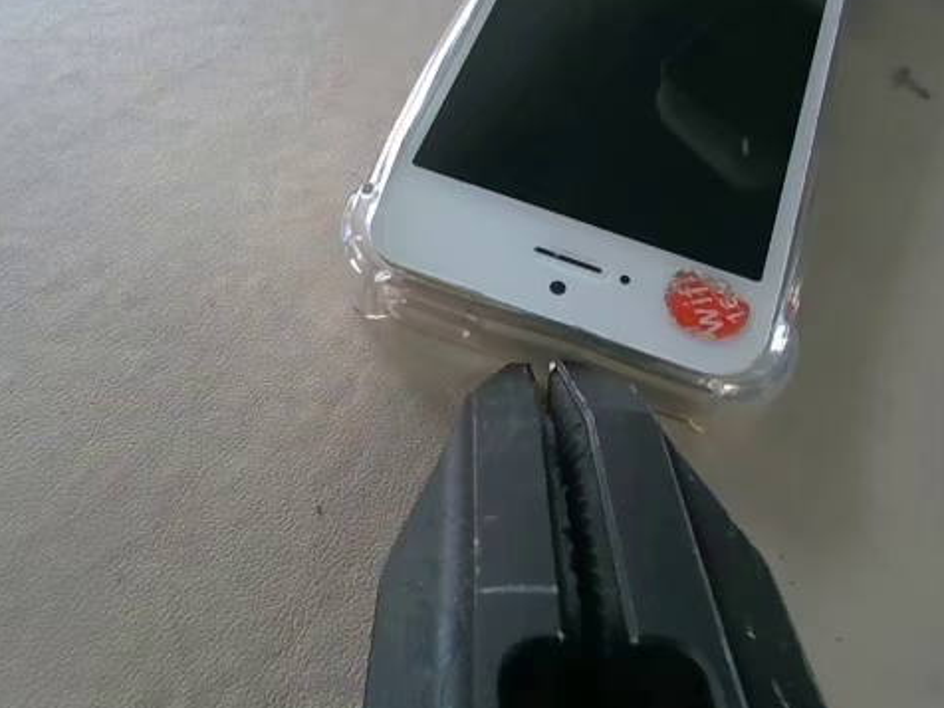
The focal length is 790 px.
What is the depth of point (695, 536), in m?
0.064
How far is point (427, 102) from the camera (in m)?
0.114
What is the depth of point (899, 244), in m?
0.126
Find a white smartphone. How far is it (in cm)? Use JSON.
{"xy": [595, 171], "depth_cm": 11.1}
